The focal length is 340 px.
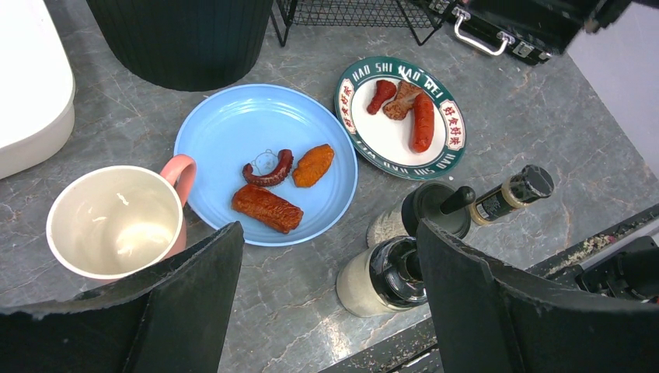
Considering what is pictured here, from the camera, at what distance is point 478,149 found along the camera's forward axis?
1.688ft

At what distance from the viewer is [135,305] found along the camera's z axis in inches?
2.65

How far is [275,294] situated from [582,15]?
34.3cm

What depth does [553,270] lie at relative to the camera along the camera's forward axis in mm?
470

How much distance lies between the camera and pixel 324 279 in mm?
362

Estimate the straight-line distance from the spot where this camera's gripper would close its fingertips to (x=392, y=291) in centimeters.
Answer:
14.3

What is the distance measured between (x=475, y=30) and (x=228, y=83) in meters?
0.47

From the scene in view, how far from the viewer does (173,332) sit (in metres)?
0.08

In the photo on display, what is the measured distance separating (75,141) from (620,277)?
0.71 meters

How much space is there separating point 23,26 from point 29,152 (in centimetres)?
11.2

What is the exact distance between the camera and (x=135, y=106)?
374mm

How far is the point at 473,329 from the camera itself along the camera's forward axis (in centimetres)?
9.0

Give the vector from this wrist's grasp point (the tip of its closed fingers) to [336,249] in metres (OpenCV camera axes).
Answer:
(0.003, 0.050, 0.230)

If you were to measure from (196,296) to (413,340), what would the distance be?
33.1 centimetres

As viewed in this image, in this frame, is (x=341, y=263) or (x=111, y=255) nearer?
(x=111, y=255)

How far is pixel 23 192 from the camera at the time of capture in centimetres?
30.8

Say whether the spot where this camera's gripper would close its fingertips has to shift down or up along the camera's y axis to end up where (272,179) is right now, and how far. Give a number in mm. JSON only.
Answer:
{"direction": "up", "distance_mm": 28}

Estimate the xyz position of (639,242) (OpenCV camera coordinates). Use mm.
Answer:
(488, 88, 534)

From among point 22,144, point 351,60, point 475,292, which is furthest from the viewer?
point 351,60

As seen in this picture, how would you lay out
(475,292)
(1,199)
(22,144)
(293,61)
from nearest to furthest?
(475,292)
(22,144)
(1,199)
(293,61)

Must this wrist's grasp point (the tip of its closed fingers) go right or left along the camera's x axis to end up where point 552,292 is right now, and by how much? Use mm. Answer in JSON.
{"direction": "right", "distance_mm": 49}

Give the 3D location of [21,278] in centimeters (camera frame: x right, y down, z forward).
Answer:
(-26.6, 7.7, 28.3)

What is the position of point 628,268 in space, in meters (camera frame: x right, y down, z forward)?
(0.414, 0.113, 0.471)

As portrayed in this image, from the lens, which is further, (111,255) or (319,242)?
(319,242)

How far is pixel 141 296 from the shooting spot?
7.1cm

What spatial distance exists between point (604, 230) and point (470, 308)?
0.59 metres

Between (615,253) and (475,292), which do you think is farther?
(615,253)
